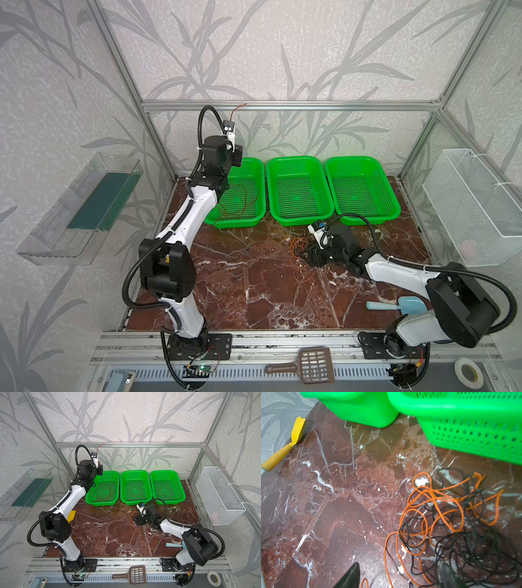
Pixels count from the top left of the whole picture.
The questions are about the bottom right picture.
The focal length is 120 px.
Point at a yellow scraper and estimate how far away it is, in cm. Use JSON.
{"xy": [286, 447], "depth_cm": 39.9}
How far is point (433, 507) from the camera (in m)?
0.174
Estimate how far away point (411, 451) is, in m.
0.221
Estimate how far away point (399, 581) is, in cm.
16.0
